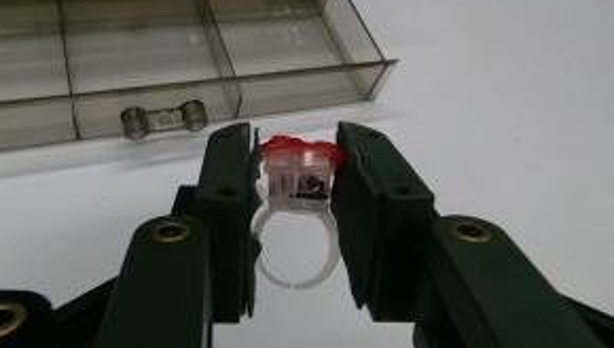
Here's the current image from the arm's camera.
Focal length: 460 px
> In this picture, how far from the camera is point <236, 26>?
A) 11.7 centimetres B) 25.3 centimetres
B
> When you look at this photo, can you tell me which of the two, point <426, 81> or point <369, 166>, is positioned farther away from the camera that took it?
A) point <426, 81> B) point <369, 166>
A
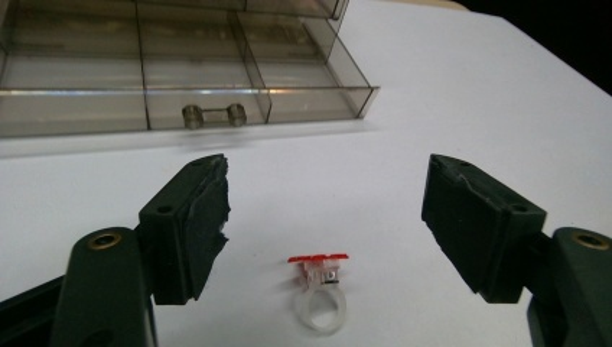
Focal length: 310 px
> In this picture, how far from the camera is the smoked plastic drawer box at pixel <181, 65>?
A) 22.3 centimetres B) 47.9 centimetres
A
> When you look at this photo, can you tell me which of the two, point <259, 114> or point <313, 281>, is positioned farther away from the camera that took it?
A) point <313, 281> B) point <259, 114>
B
